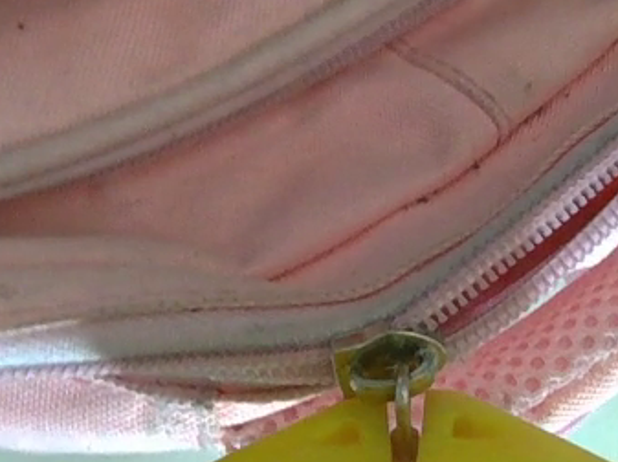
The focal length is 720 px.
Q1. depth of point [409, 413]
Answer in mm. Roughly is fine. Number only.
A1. 86

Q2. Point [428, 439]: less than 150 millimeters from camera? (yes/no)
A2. Yes.

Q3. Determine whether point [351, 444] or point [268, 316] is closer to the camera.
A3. point [351, 444]

